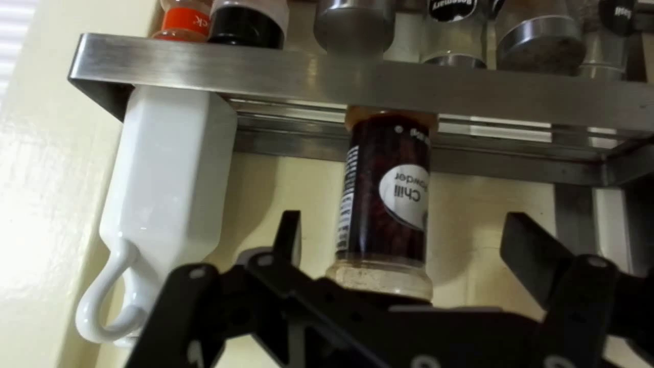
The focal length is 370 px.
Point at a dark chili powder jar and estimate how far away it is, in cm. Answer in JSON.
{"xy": [390, 193], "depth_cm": 16.4}
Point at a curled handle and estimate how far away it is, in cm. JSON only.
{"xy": [89, 306], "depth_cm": 16.1}
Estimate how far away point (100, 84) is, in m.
0.183
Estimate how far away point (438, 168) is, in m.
0.248
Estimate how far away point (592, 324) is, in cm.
8.2
